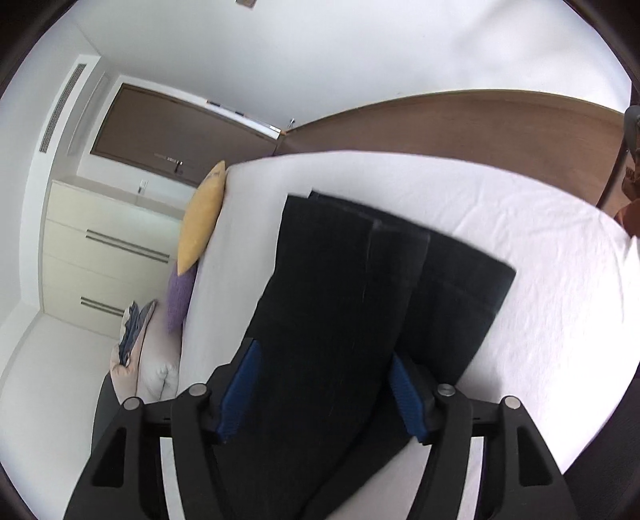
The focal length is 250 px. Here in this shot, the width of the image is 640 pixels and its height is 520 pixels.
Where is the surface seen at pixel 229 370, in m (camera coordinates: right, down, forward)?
(-0.035, 0.038, 0.084)

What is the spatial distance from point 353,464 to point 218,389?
0.335 feet

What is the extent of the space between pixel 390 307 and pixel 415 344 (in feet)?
0.08

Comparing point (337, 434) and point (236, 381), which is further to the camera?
point (337, 434)

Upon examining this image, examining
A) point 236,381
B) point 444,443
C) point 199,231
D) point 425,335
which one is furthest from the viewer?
point 199,231

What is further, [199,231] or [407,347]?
[199,231]

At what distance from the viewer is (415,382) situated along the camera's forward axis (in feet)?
0.26

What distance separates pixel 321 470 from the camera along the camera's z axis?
11.9 cm

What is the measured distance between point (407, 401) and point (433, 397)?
13 mm

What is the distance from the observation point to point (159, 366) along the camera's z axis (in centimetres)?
91.6

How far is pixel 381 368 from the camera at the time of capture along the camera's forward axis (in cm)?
11.3

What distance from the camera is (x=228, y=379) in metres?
0.08

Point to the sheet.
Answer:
[521,241]

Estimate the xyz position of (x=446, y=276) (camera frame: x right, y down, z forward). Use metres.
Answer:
(0.063, 0.002, 0.110)

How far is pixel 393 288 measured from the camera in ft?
0.37

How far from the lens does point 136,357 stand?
0.96 m

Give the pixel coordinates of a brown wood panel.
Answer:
(460,124)

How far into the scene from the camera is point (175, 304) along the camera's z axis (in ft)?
3.17

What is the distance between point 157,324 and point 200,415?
4.403 ft
